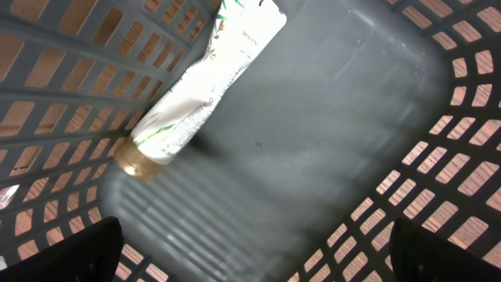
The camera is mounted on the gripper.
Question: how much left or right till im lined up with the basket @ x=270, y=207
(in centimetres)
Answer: Right by 2.2 centimetres.

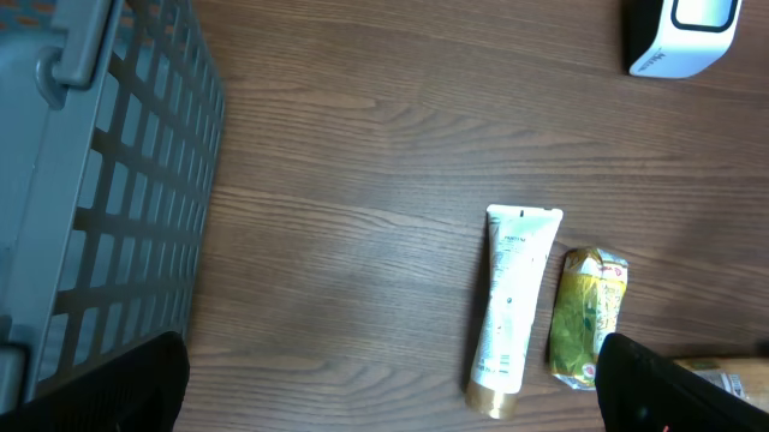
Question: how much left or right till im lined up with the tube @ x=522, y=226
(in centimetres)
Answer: Right by 13.7 centimetres.

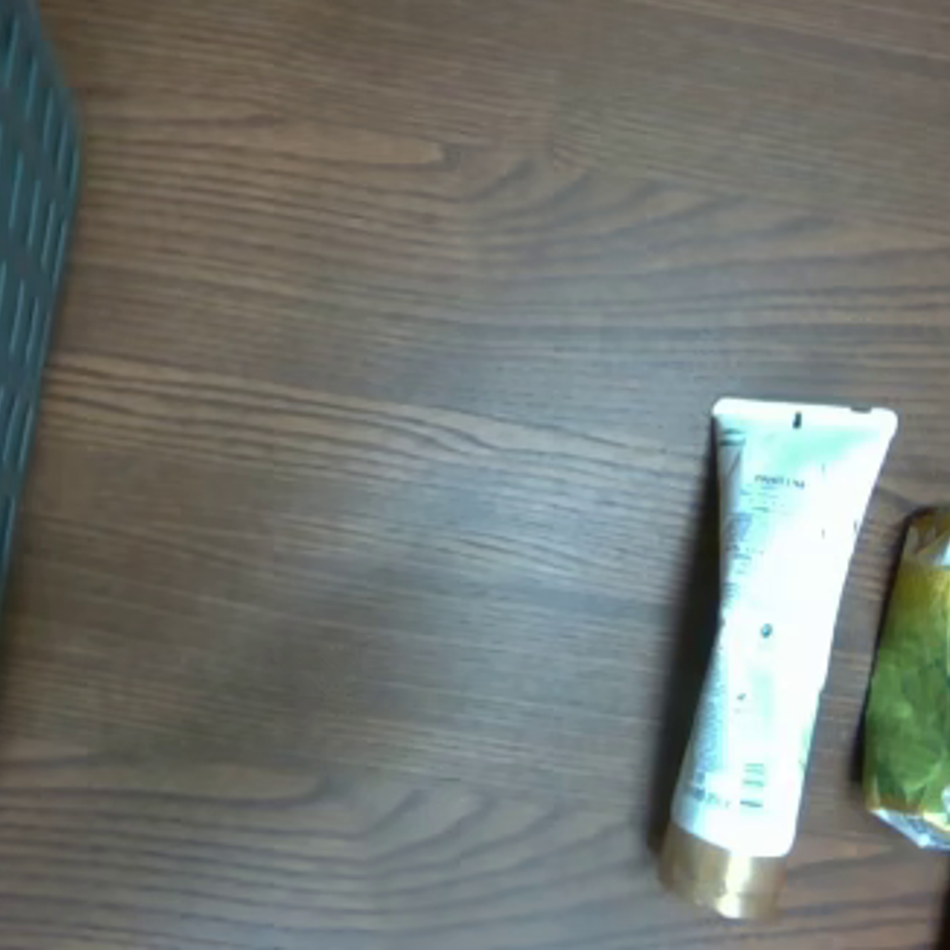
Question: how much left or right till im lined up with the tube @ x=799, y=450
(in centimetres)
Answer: Right by 14.0 centimetres.

